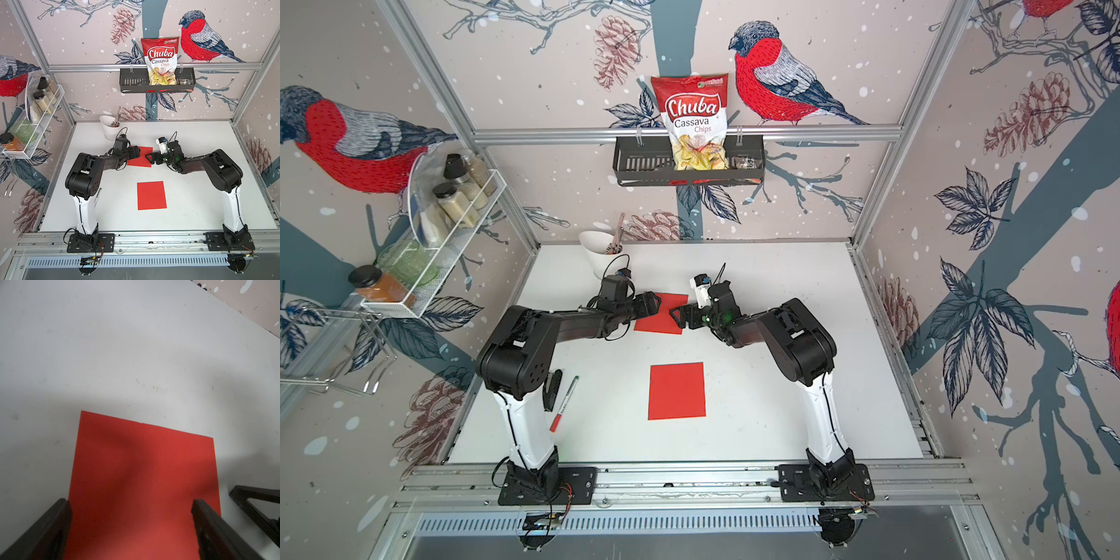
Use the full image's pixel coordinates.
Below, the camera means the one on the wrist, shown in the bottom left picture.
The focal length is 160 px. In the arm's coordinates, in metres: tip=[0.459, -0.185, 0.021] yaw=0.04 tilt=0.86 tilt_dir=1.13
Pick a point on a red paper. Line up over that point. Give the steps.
Red paper: pixel (140, 474)
Spot straight below the gripper: (120, 500)
Error right in the image ~ 0.017 m
Error up in the image ~ 0.016 m
Image right, in the arm's axes = (cos(yaw), sin(yaw)) = (cos(0.04), sin(0.04)) = (0.999, 0.040)
Image up, in the arm's axes = (-sin(yaw), cos(yaw)) = (-0.040, 0.999)
Move = error right * image right + error up * image up = 0.017 * (0.999, 0.040) + 0.016 * (-0.040, 0.999) = (0.016, 0.017) m
Target = tip + move = (0.459, -0.185) + (0.016, 0.017) = (0.475, -0.168) m
Length of the move = sqrt(0.016**2 + 0.017**2) = 0.023 m
Lined up already (within 0.02 m)? 0.023 >= 0.02, so no
